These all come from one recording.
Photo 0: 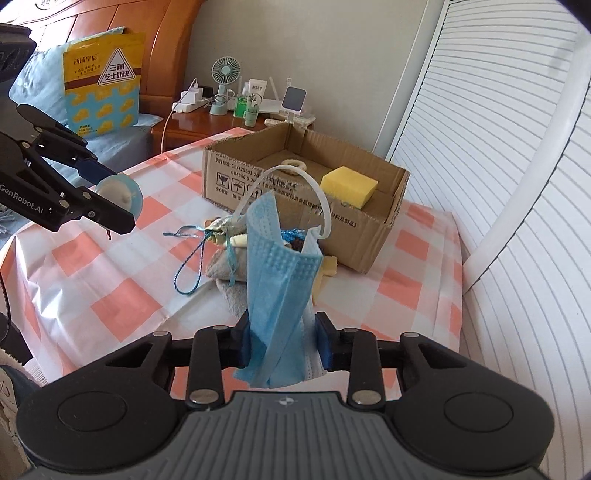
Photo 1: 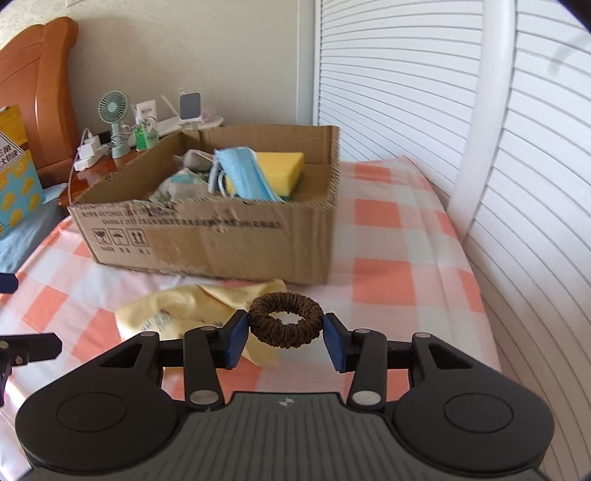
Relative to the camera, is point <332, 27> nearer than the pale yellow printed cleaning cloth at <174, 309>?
No.
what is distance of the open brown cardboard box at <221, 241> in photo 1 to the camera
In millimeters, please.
202
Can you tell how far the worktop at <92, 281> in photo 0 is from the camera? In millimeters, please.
237
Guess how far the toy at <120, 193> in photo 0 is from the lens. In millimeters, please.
174
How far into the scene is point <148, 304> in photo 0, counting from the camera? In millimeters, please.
237
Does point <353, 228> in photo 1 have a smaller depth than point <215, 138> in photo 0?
Yes.
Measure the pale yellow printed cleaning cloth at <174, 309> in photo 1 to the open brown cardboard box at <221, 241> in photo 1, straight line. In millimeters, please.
62
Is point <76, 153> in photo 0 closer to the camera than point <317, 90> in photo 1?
Yes.
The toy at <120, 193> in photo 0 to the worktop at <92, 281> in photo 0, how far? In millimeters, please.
126
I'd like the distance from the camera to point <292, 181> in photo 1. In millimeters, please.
293
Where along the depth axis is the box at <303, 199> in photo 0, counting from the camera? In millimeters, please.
303
